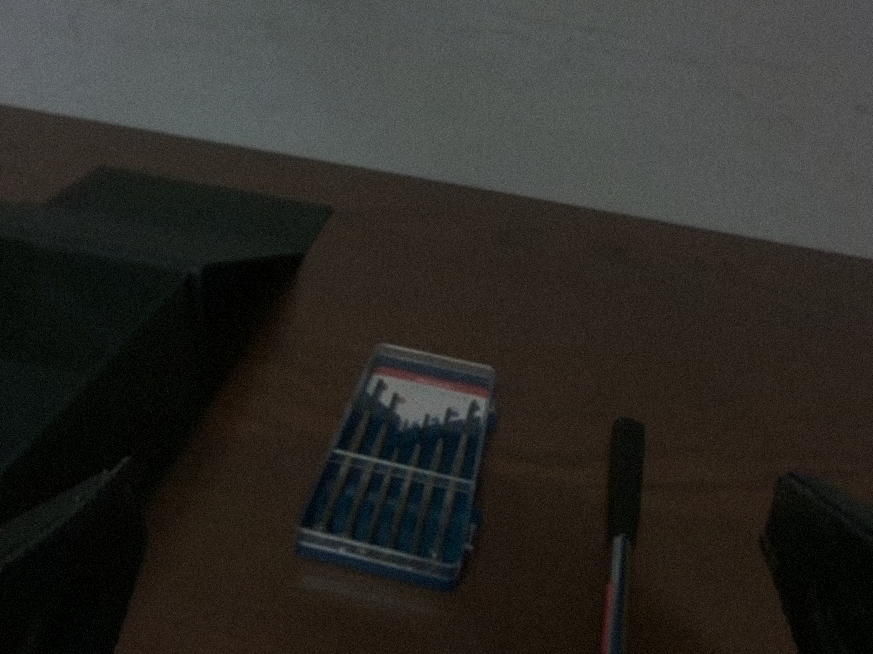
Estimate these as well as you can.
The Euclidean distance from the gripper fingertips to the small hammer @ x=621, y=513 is 239 mm.
